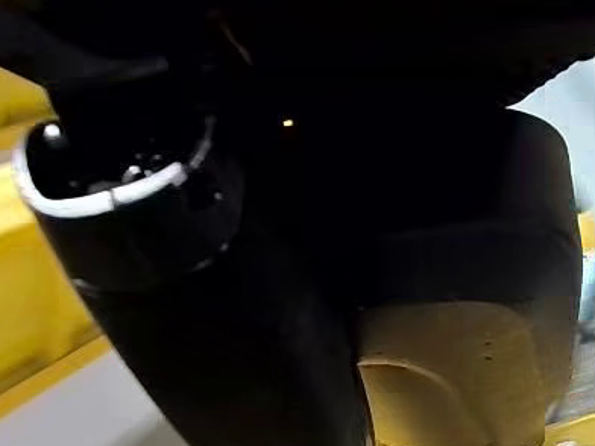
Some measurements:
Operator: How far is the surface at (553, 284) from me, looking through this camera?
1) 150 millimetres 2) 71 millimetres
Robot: 2
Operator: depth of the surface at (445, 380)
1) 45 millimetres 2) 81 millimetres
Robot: 2
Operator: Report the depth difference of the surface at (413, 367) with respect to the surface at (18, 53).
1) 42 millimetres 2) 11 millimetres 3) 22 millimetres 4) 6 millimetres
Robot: 3
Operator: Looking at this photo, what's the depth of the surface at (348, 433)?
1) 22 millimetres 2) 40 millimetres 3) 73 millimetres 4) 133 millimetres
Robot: 3
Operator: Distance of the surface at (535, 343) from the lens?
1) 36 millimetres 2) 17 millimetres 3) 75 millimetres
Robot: 3
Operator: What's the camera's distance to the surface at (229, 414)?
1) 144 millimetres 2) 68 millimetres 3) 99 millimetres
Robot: 2
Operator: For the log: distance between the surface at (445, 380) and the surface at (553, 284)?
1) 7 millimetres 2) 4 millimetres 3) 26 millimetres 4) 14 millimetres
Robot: 3
